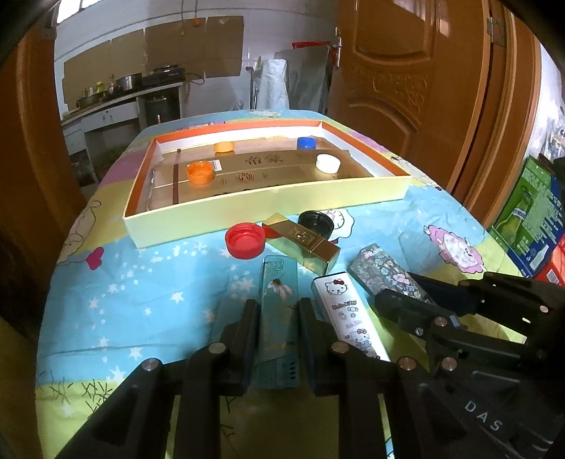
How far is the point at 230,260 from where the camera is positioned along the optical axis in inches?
6.11

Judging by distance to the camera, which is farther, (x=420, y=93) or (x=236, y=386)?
(x=420, y=93)

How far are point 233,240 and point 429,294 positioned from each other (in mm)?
142

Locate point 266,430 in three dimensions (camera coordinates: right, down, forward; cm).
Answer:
(-0.7, 9.5, 7.3)

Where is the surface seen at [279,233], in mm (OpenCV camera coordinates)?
(-2, 3, 159)

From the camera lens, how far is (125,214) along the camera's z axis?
0.455 feet

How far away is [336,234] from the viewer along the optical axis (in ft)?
0.602

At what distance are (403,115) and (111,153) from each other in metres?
2.030

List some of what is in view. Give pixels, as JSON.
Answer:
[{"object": "window", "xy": [70, 8]}]

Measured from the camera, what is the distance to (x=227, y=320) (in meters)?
0.120

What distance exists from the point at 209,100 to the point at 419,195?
2.003 metres

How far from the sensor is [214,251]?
16.0 centimetres

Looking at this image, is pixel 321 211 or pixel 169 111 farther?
pixel 169 111

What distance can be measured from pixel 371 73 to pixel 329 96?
39.3 cm

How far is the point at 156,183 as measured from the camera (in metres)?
0.223

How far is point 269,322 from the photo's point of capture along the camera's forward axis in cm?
10.6

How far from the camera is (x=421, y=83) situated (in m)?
0.483

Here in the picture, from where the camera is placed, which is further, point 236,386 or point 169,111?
point 169,111
